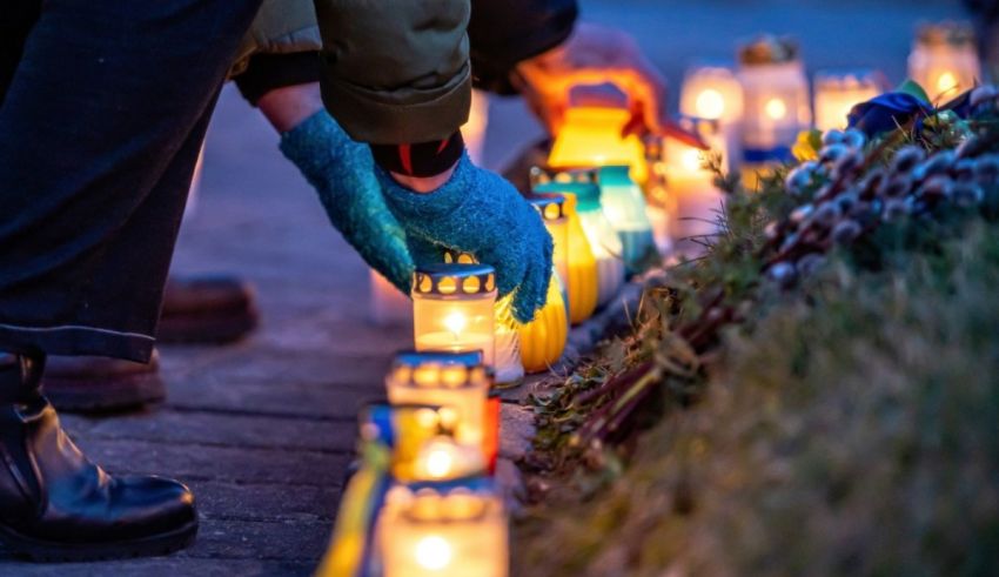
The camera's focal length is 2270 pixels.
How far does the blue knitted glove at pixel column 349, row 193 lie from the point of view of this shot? I'd estimate 1.91 m.
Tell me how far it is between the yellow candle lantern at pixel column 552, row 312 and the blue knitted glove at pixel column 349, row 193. Just about 0.21 m.
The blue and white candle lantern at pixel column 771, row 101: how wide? 0.08 m or so.
